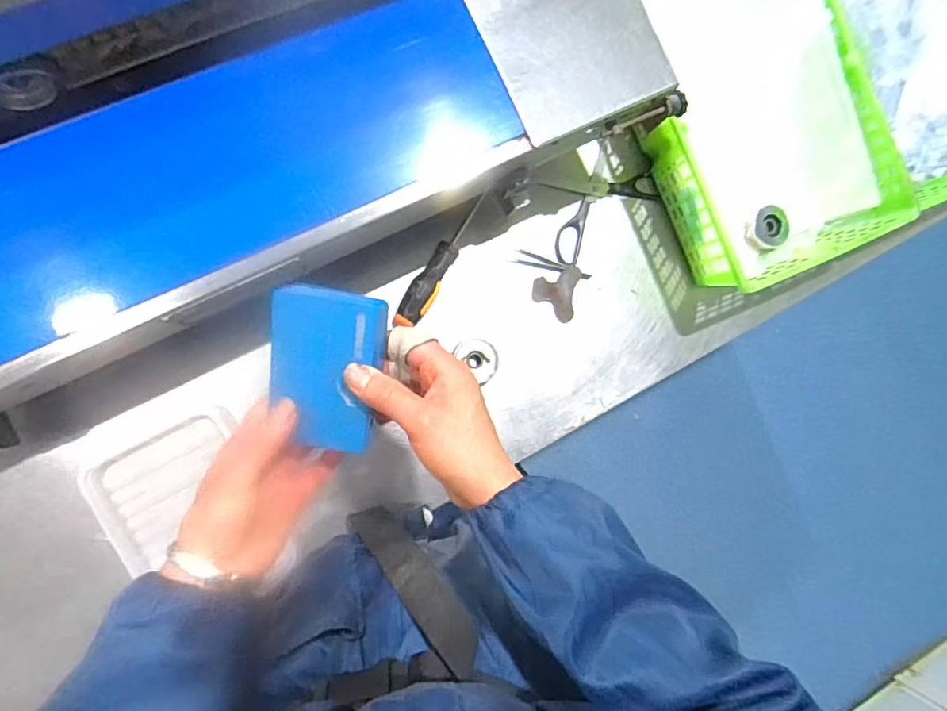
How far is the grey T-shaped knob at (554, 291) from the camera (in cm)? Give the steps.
Endpoints: (568, 267), (567, 322)
Actual span ≈ 6.0 cm
Span in pixels = √((568 − 567)² + (322 − 267)²) = 55 px
Focal length ≈ 560 px
Depth = focal length × actual span / span in pixels = 560 × 6.0 / 55 = 61.1 cm
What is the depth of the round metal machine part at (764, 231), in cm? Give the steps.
Endpoints: (767, 205), (767, 251)
Actual span ≈ 5.1 cm
Span in pixels = 251 − 205 = 46 px
Depth = focal length × actual span / span in pixels = 560 × 5.1 / 46 = 62.1 cm
